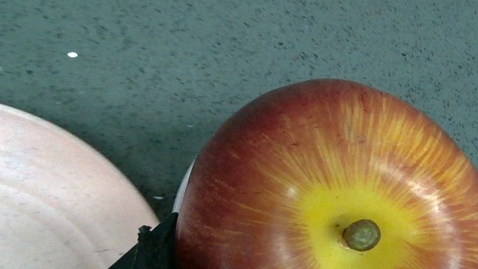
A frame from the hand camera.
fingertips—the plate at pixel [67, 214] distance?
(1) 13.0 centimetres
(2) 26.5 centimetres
1
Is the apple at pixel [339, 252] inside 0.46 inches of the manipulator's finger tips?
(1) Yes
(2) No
2
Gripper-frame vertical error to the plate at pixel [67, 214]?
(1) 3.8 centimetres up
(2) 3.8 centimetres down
2
